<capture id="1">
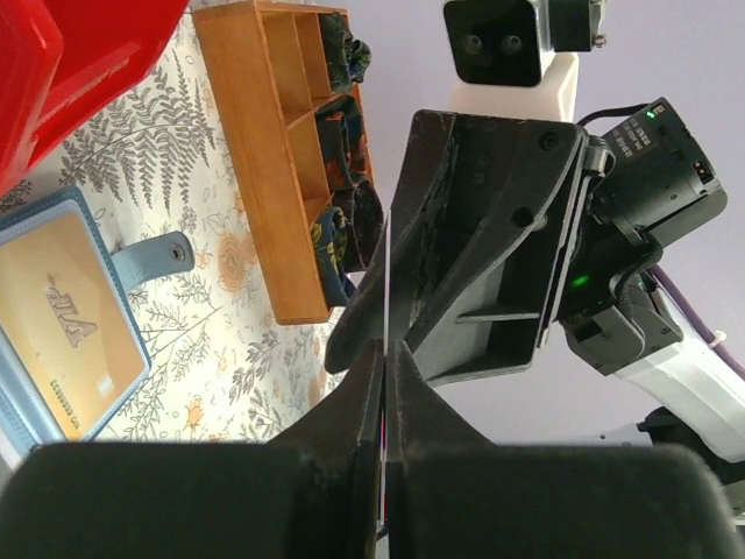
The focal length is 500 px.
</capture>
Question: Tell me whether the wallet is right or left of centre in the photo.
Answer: Left.

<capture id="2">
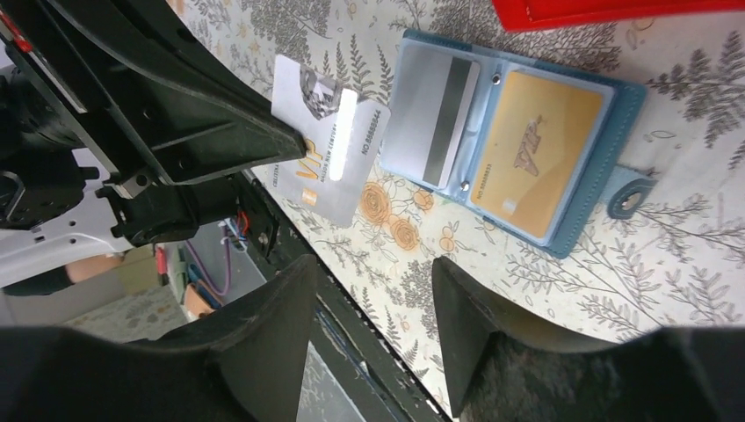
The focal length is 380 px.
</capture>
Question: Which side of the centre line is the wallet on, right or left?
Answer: Right.

